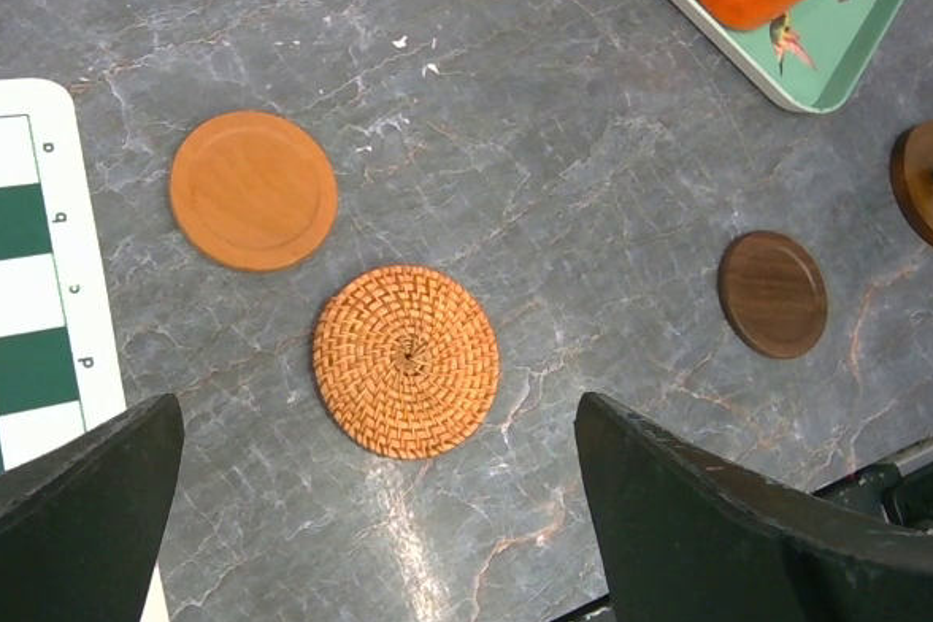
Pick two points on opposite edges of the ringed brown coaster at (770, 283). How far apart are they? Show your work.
True span ≈ 8.8 cm
Edges: (773, 232), (773, 357)
Span in the image = 357 - 232 = 125 px
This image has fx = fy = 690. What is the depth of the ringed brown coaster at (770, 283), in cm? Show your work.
Depth = focal length × true span / span in the image = 690 × 8.8 / 125 = 48.6 cm
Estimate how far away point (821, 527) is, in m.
0.077
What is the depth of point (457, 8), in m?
0.439
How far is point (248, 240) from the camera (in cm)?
36.3
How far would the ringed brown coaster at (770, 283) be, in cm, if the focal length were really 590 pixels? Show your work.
Depth = focal length × true span / span in the image = 590 × 8.8 / 125 = 41.5 cm
